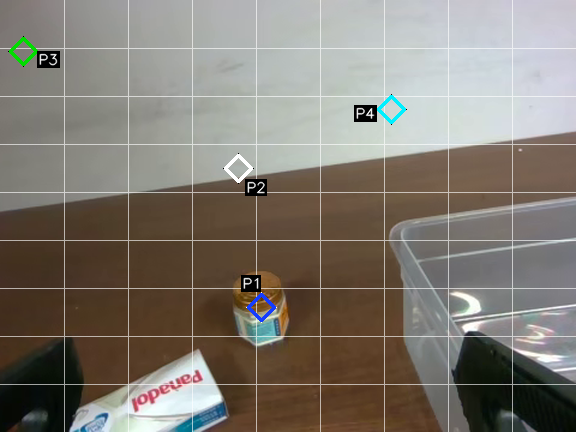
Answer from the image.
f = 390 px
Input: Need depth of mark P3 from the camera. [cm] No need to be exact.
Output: 53 centimeters
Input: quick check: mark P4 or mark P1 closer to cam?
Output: mark P1
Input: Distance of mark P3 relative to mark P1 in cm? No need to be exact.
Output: 52 centimeters
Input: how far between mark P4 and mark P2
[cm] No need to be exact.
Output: 26 centimeters
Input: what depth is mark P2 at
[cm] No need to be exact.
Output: 64 centimeters
